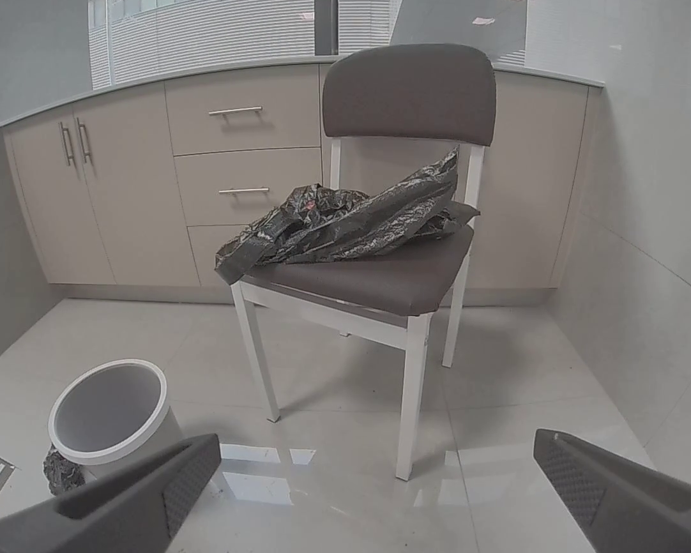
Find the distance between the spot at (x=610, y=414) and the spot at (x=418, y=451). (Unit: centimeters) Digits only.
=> 54.1
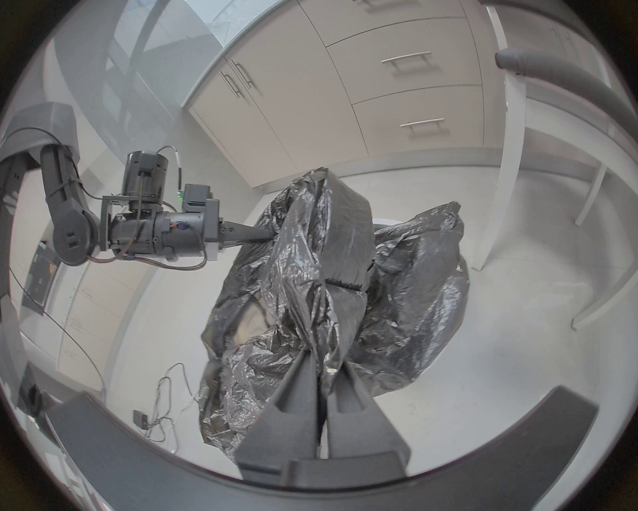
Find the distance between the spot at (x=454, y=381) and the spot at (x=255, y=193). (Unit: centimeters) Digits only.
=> 130.7
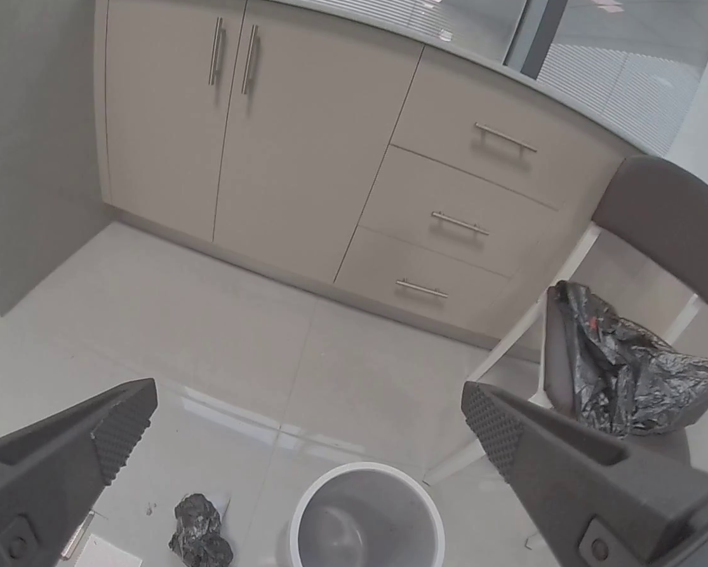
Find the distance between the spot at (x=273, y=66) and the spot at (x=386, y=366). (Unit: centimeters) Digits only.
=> 83.0
